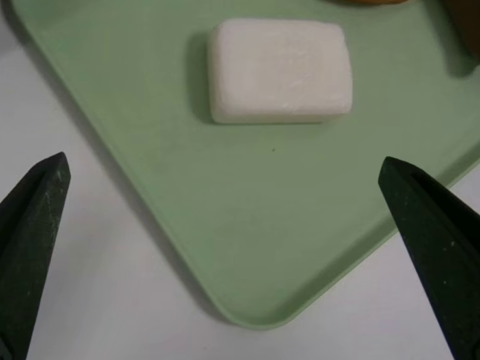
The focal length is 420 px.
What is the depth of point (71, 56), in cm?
25.4
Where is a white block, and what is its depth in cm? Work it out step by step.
Pixel: (279, 69)
Opposite edges: (208, 71), (351, 71)
Size in the image = 351 - 208 = 143 px
Physical size ≈ 8.9 cm
Depth = focal length * physical size / size in the image = 420 * 8.9 / 143 = 26.1 cm
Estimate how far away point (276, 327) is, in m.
0.247
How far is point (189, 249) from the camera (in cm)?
25.0
